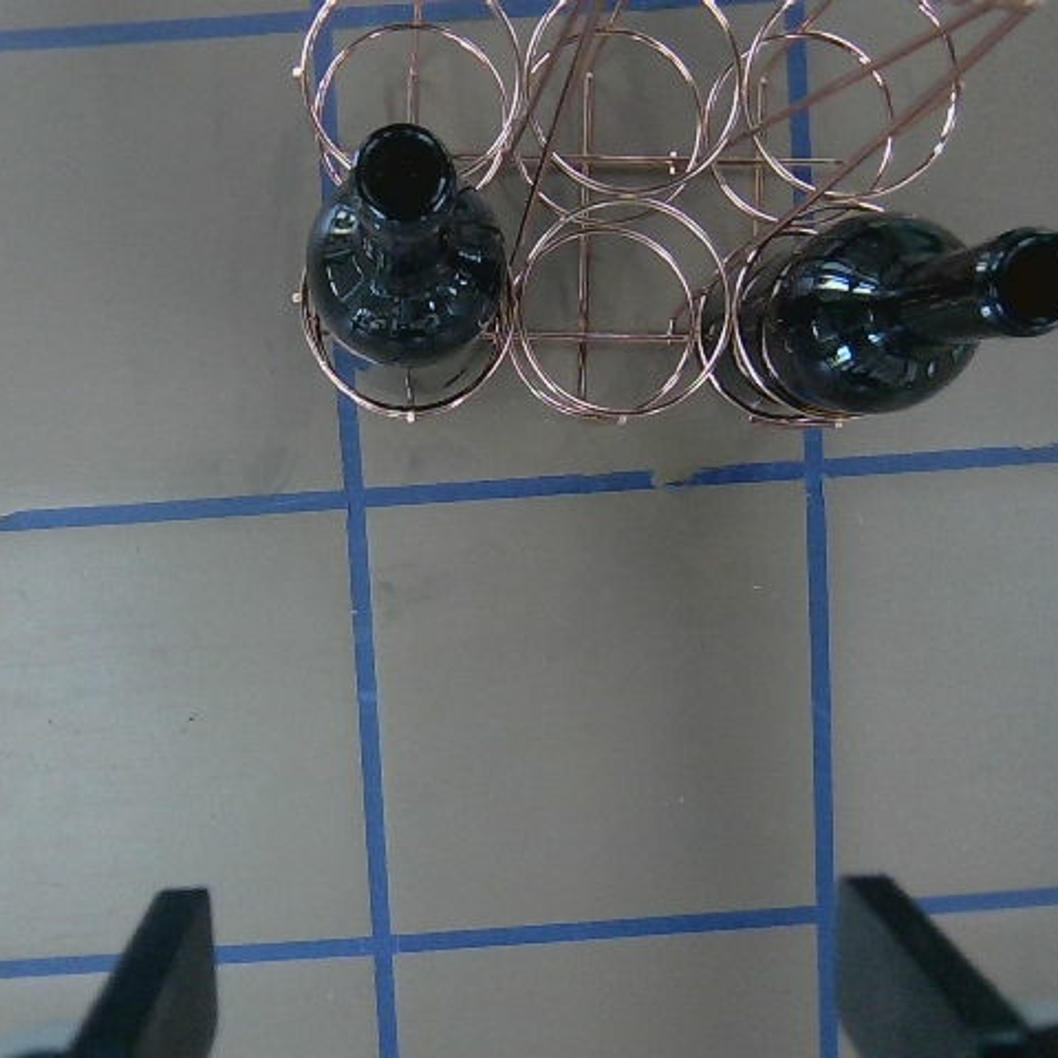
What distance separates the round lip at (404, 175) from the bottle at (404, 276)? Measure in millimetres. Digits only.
64

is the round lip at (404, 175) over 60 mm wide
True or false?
false

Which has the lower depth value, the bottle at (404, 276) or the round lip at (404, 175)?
round lip

